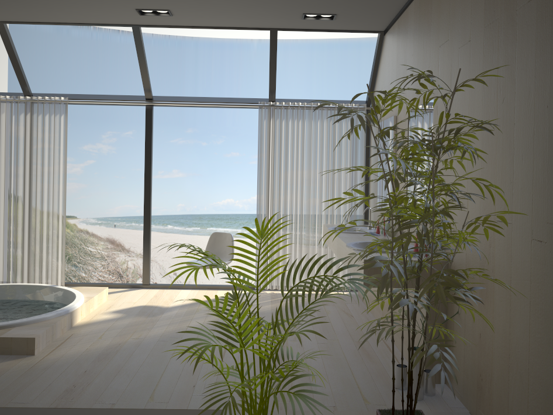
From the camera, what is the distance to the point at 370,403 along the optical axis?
302 centimetres

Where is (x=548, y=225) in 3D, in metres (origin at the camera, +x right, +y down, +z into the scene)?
(1.10, 0.07, 2.10)

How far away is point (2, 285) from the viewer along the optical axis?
5176 millimetres

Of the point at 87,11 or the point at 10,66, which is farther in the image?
the point at 10,66

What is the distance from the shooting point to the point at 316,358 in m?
3.72

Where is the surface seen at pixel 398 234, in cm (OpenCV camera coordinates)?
(106, 23, 449)

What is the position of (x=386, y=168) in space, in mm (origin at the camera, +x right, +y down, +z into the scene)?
(1040, -375, 4893)

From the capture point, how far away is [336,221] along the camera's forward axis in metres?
5.77

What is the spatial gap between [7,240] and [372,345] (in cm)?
412

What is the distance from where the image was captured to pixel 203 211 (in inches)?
632

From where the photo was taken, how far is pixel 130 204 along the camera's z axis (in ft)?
51.1

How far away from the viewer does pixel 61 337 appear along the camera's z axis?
408 cm

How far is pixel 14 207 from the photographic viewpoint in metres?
5.70

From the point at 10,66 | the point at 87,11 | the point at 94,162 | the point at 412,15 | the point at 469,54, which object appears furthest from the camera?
the point at 94,162

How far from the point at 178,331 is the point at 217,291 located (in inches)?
58.5

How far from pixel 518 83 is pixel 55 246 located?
4.99m

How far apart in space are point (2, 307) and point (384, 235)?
11.7 ft

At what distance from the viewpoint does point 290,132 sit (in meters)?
5.71

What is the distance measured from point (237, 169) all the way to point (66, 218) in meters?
5.12

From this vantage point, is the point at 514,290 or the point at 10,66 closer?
the point at 514,290

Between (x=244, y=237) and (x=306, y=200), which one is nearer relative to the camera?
(x=306, y=200)

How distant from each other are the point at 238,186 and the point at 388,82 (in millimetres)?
11382

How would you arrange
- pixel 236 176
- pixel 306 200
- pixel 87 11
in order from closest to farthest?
pixel 87 11 < pixel 306 200 < pixel 236 176
